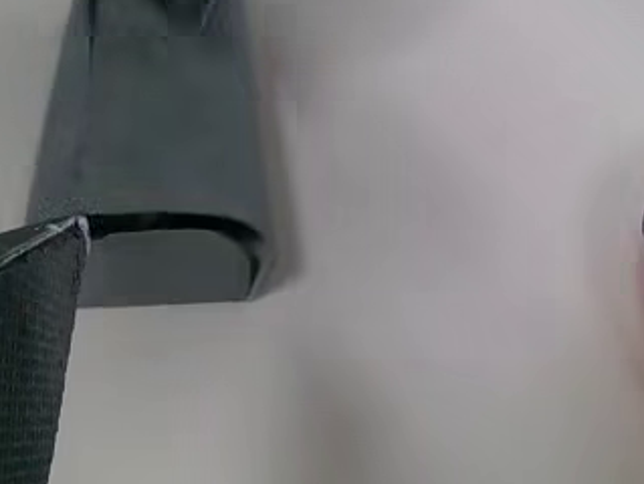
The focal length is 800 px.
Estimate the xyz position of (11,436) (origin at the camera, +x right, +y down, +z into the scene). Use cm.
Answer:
(-2.9, 1.8, 7.5)

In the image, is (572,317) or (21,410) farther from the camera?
(572,317)

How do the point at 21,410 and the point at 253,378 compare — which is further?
the point at 253,378

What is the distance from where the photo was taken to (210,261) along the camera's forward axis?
203mm

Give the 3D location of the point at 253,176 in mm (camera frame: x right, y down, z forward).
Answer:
(-18, -17, 210)

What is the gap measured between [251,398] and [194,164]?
0.060 meters

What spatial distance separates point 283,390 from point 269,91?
0.395 feet

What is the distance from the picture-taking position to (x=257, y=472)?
18.6 cm

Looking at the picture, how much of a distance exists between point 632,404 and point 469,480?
0.165 feet

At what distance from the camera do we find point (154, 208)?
0.190 metres

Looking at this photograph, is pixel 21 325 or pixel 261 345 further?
pixel 261 345

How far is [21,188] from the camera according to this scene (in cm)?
24.0

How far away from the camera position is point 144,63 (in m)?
0.224

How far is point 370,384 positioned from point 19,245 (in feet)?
0.442

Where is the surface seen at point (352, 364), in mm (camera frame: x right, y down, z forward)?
(8, 31, 209)

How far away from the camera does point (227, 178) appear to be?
20.4 cm

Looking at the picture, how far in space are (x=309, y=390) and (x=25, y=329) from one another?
129 mm

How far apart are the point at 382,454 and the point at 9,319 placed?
0.132 meters

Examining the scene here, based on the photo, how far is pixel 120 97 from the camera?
21.4cm

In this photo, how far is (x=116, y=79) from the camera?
0.717ft

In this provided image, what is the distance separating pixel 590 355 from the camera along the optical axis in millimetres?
217
